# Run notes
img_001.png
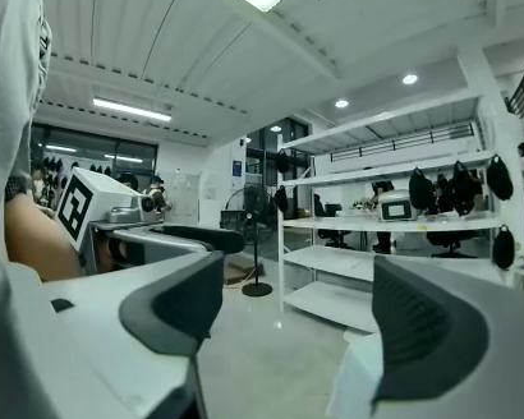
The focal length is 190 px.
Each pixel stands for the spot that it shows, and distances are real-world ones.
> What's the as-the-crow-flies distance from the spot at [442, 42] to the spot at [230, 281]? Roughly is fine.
4.07 metres
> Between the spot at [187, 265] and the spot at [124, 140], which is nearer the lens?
the spot at [187, 265]
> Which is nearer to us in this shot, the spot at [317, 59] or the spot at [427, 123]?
the spot at [427, 123]
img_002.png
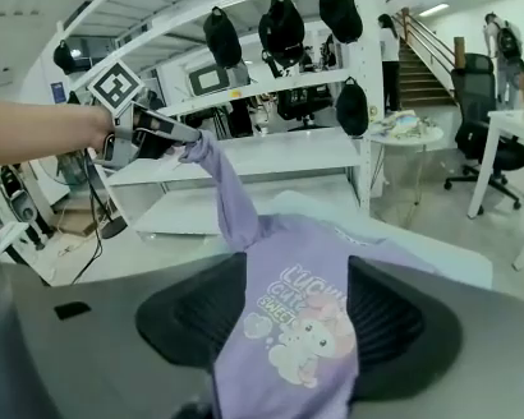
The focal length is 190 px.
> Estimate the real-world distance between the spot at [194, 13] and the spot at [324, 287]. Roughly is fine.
1.12 metres
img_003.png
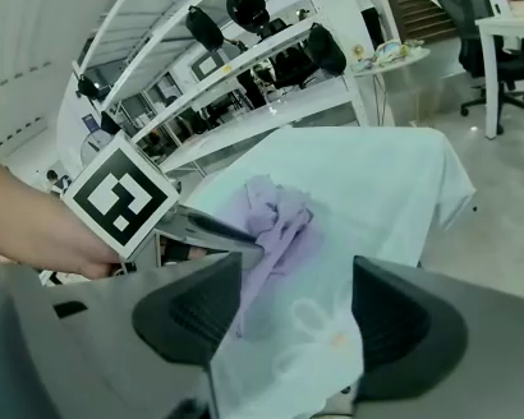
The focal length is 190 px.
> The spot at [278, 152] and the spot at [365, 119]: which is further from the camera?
the spot at [365, 119]
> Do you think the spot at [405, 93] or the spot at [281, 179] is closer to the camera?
the spot at [281, 179]
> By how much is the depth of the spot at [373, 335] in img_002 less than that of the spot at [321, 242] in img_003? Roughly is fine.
0.20 metres
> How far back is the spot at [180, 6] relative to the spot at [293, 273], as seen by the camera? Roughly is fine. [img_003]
0.81 metres
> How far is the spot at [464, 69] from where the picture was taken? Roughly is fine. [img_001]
0.88 metres
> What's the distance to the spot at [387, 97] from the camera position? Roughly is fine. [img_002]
2.26 metres
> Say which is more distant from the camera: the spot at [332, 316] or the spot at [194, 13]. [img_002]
the spot at [194, 13]
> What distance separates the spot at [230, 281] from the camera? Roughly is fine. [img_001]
3.00 metres
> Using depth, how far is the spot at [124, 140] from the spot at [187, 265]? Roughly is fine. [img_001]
5.32 metres
